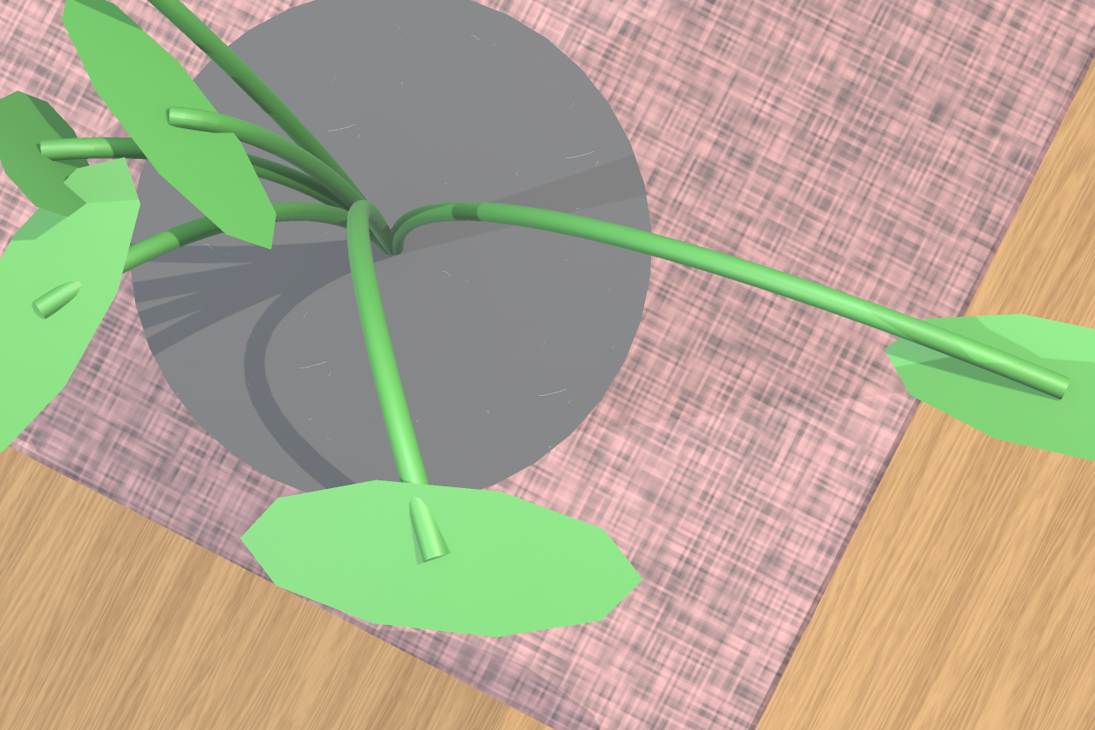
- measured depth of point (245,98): 68.3 centimeters
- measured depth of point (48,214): 49.0 centimeters
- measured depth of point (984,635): 139.6 centimeters
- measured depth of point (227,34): 80.5 centimeters
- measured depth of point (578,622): 38.9 centimeters
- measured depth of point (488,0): 80.6 centimeters
